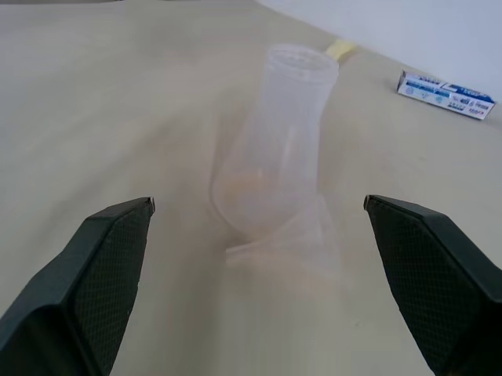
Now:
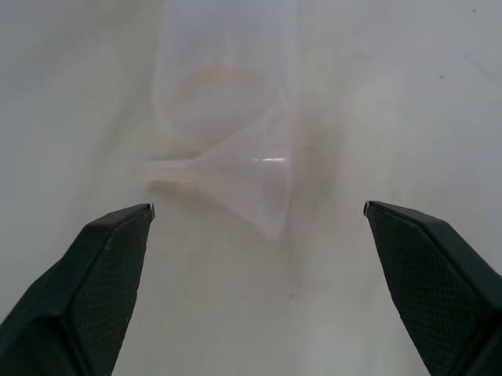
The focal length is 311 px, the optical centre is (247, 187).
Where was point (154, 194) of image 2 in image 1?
[271, 284]
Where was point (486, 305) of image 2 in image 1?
on the gripper
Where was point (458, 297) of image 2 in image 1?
on the gripper
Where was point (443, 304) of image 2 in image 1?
on the gripper
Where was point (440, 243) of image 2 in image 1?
on the gripper
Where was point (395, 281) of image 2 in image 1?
on the gripper
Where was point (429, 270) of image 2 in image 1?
on the gripper
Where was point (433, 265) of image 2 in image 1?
on the gripper
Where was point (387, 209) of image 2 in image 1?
on the gripper
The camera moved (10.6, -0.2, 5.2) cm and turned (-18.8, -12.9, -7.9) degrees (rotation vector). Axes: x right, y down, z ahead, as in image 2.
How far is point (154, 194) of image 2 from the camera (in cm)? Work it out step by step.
In image 1: (271, 284)
Lens distortion: small
Corrected for the turn = (271, 284) rotated by (18.8, 12.9, 7.9) degrees = (335, 188)
Parallax in x = 335 - 154 = 181 px
Pixels from centre = 335 - 247 = 88 px
Depth = (focal length × move right - pixels from centre × move ahead) / parallax = (311 × 10.6 - 88 × 5.2) / 181 = (3296.6 - 457.6) / 181 = 2839 / 181 = 15.7 cm
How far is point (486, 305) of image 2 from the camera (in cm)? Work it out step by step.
In image 1: it moves with the camera, so can't triangulate
Depth ≈ 5.6 cm
